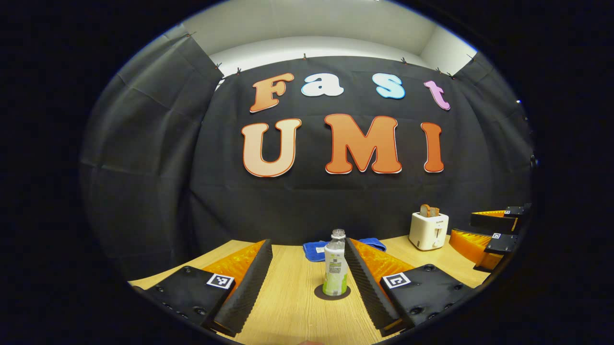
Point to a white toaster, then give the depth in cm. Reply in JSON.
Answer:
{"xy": [428, 230], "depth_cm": 39.0}

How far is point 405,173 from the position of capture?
584 millimetres

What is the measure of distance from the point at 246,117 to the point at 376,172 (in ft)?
2.324

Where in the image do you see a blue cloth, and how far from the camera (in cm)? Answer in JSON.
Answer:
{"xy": [314, 250], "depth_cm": 55.3}

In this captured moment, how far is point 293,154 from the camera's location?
0.646m

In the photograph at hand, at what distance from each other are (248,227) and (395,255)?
636mm

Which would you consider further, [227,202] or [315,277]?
[227,202]

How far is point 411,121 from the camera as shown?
587mm

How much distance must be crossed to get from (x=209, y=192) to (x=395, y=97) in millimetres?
1142

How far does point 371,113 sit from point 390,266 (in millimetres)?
729

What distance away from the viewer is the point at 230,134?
2.336 feet

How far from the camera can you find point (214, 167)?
0.697m

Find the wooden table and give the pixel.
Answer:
(293,310)

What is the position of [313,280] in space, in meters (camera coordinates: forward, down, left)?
(0.342, 0.344, -0.020)

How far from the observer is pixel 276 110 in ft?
2.274

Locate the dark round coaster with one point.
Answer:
(333, 298)

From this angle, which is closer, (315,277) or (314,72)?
(315,277)

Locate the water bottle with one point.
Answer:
(336, 264)

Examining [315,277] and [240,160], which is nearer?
[315,277]

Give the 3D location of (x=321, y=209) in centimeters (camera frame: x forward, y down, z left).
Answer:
(62.0, 16.4, -6.3)

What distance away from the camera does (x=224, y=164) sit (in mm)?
696

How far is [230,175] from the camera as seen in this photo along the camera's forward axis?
2.250ft
